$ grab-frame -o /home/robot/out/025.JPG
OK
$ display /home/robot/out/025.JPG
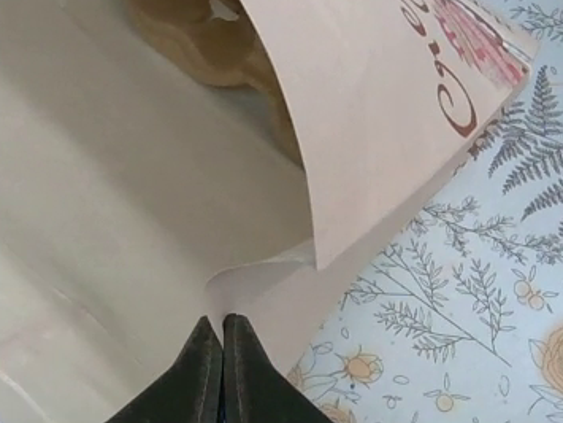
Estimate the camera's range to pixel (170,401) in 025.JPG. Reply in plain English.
The camera sees pixel (170,401) in 025.JPG at a depth of 8.9 cm.
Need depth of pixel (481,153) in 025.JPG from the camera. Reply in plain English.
The camera is separated from pixel (481,153) in 025.JPG by 37.7 cm.
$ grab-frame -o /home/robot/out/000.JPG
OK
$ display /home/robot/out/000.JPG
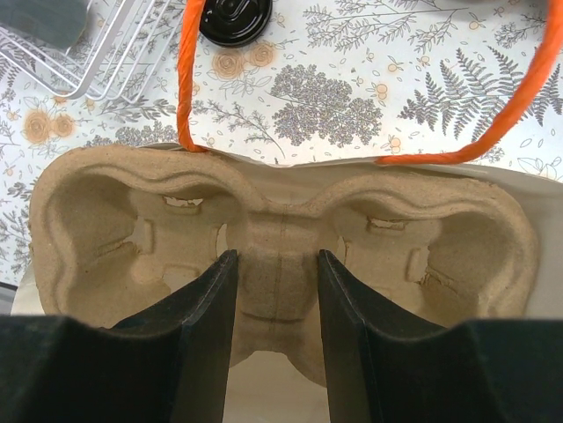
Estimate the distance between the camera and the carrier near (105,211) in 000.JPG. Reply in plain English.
The carrier near (105,211) in 000.JPG has a depth from the camera of 16.2 cm.
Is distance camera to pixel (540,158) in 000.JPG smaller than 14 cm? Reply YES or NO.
NO
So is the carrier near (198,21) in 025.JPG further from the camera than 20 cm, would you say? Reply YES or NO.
YES
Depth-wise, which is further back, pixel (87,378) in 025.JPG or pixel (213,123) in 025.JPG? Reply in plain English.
Of pixel (87,378) in 025.JPG and pixel (213,123) in 025.JPG, the one with the larger depth is pixel (213,123) in 025.JPG.
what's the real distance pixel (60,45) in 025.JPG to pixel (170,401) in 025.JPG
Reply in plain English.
A string stretched from pixel (60,45) in 025.JPG to pixel (170,401) in 025.JPG would measure 25.4 cm.
